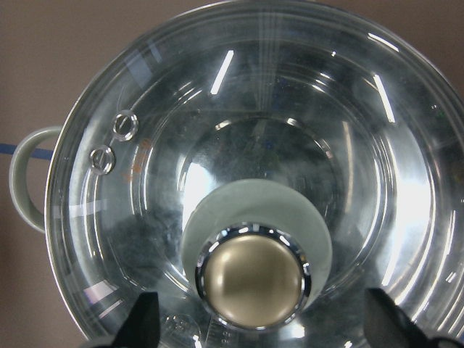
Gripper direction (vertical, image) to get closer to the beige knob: up.
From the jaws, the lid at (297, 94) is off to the right as seen in the photo.
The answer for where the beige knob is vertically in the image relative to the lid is down.
